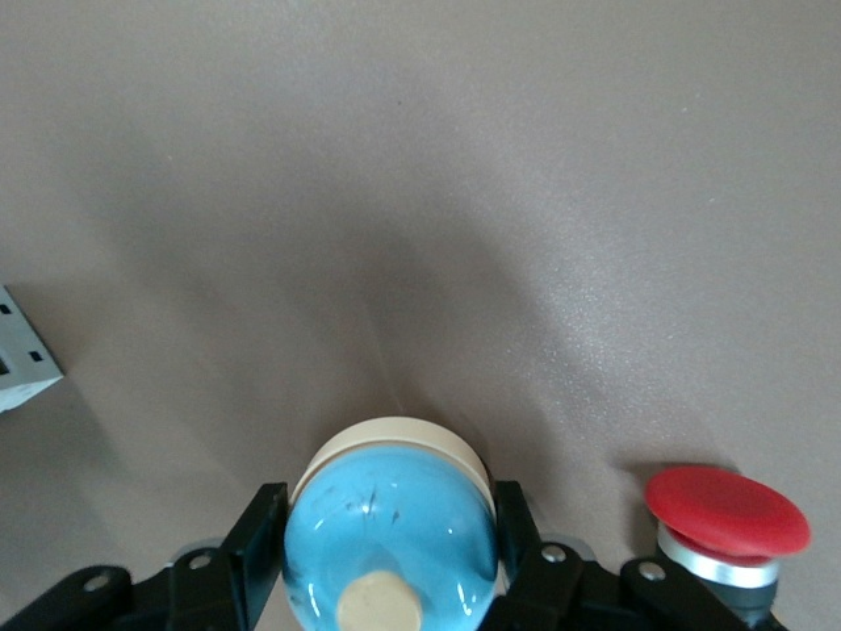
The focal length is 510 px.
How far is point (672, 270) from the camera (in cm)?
14.7
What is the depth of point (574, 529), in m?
0.16
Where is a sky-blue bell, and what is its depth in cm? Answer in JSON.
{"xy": [389, 527], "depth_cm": 12.0}
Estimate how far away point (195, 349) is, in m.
0.16
